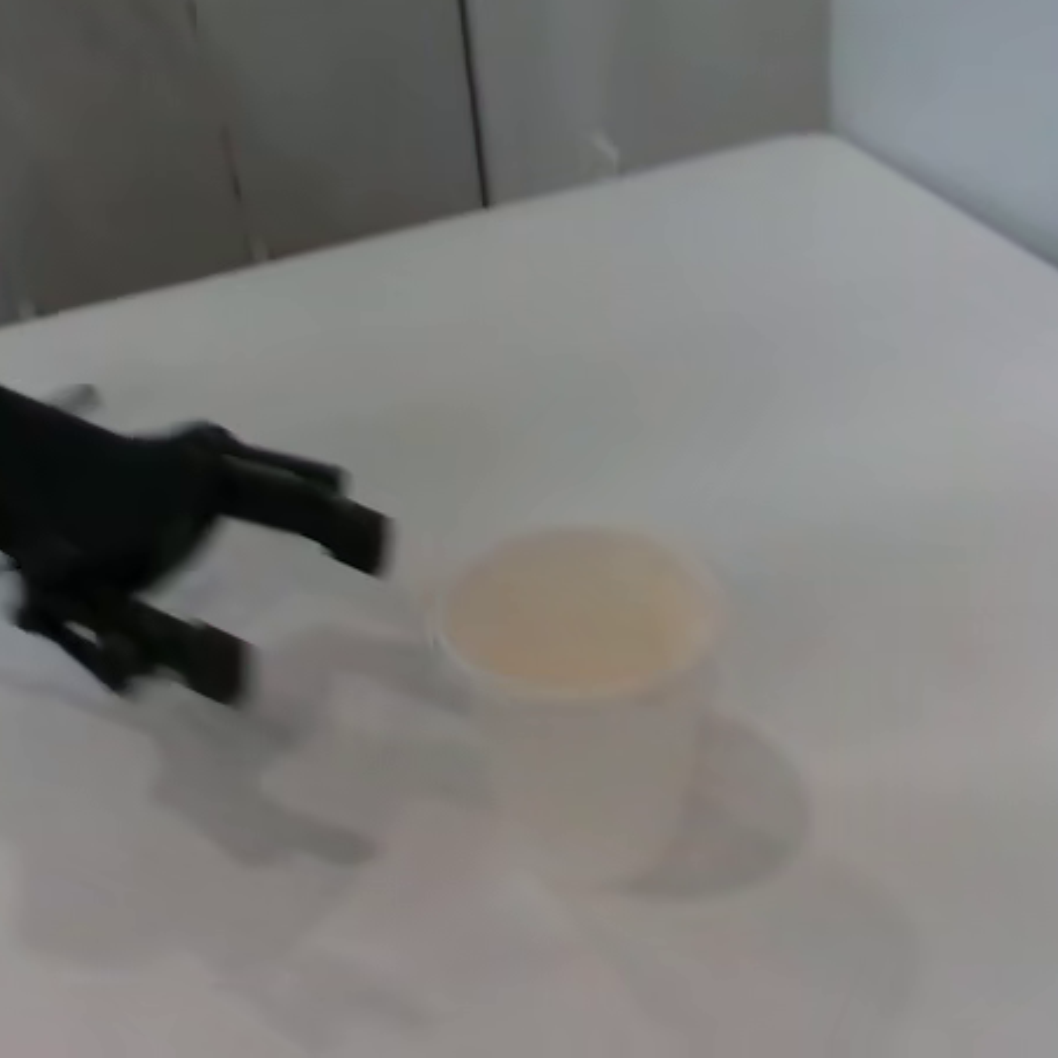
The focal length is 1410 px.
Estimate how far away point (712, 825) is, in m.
0.421
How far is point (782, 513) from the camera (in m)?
0.539
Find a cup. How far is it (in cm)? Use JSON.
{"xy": [579, 630], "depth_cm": 42.1}
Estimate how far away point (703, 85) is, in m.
1.253
